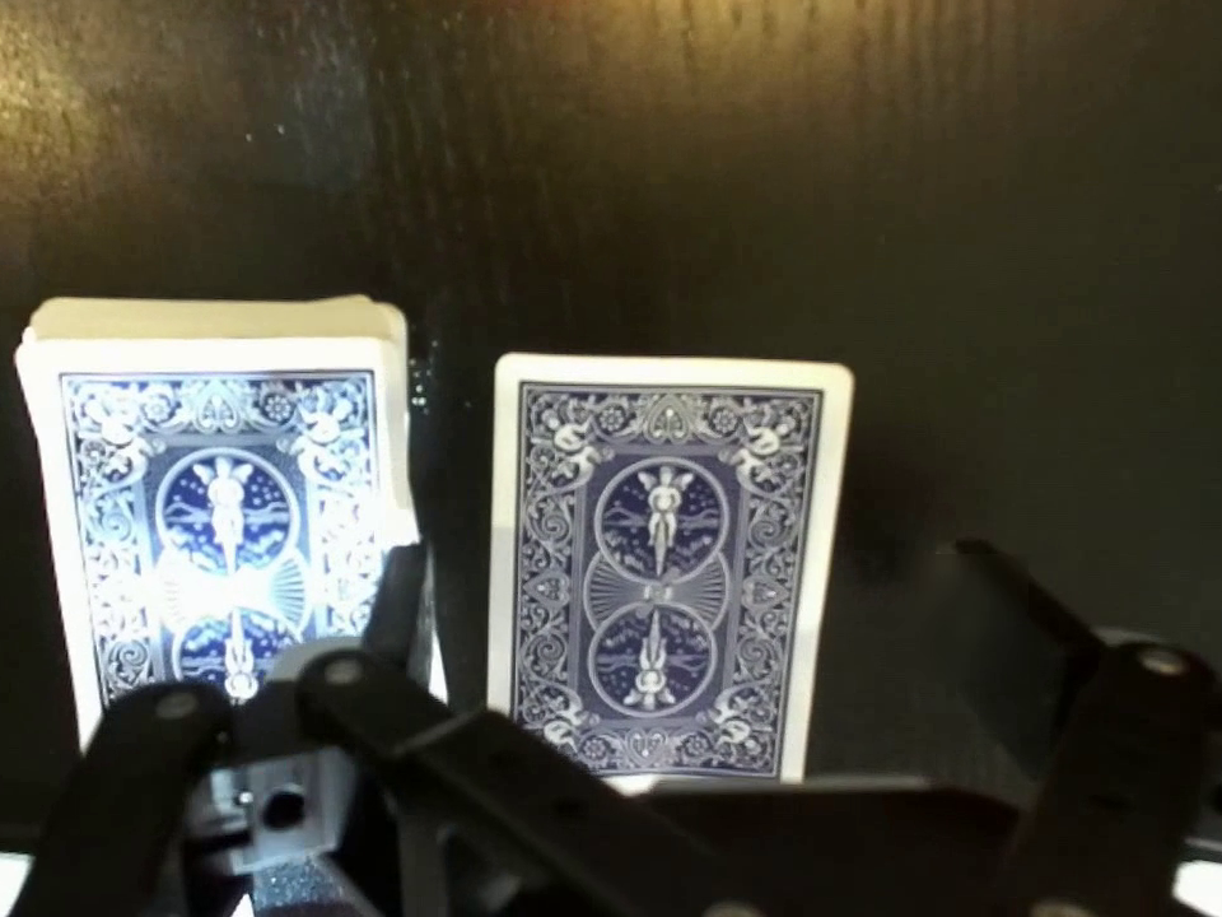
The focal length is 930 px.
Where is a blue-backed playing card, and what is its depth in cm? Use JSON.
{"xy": [668, 456], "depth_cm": 17.2}
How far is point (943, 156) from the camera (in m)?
0.159
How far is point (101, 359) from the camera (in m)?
0.160
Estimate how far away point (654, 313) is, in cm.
16.6
